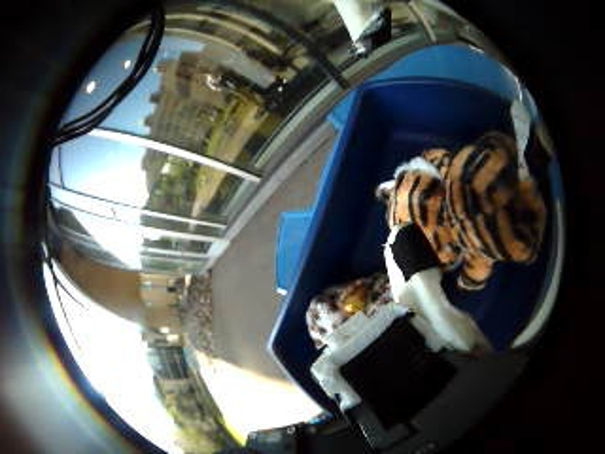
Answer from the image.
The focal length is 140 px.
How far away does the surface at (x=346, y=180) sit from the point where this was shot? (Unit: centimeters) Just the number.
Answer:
14.6
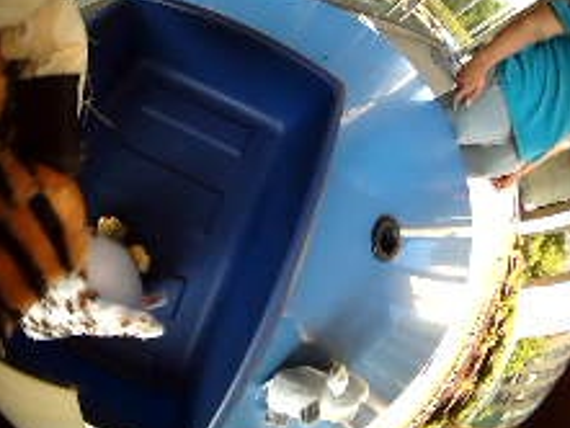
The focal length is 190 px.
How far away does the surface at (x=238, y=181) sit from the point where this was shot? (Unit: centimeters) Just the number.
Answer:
20.3
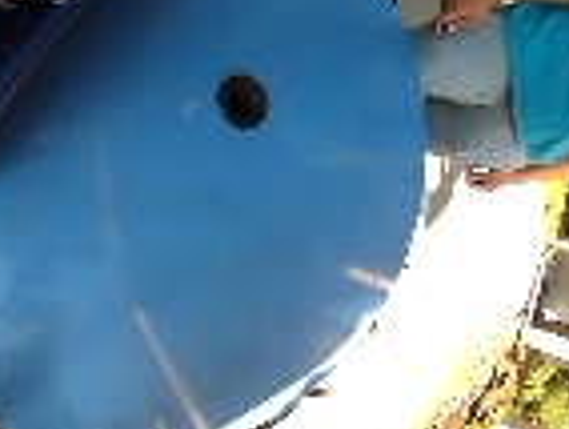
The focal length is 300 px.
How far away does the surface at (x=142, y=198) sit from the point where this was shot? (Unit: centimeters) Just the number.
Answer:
30.9
